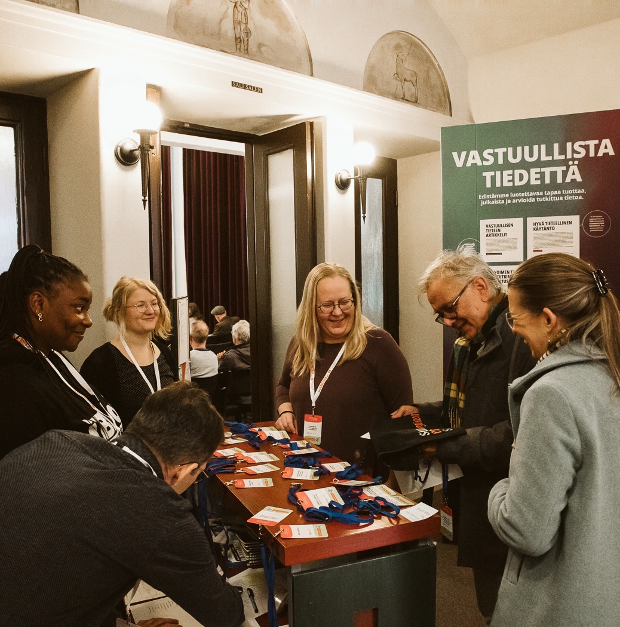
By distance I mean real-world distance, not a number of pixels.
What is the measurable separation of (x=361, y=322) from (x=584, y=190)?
4.76 feet

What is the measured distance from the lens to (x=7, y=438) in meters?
1.54

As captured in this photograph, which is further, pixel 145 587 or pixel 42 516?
pixel 145 587

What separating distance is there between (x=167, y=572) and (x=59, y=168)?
2509 millimetres

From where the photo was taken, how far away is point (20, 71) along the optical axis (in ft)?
9.25

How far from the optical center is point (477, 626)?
107 inches

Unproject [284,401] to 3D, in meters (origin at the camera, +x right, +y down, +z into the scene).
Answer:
(-0.12, 0.41, 2.74)

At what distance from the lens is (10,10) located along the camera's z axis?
250cm

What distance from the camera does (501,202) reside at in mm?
3203

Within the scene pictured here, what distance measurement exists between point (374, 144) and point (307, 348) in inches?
99.0

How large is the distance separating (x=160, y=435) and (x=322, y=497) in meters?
0.62

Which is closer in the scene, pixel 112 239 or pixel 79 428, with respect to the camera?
pixel 79 428

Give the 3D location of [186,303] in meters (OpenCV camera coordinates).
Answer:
(-0.58, -0.05, 2.81)

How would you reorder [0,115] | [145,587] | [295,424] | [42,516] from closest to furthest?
[42,516], [145,587], [295,424], [0,115]

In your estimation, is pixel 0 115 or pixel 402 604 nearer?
pixel 402 604

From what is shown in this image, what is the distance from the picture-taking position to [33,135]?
10.4ft

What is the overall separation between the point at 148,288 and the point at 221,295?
528 cm

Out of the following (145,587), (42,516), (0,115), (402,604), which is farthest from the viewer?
(0,115)

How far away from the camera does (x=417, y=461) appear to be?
1.90 meters

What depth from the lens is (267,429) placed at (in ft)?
8.39

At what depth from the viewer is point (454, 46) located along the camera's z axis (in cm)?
485

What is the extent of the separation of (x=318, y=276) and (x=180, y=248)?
5.52 m

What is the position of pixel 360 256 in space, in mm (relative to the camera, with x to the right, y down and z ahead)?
(403, -456, 4742)
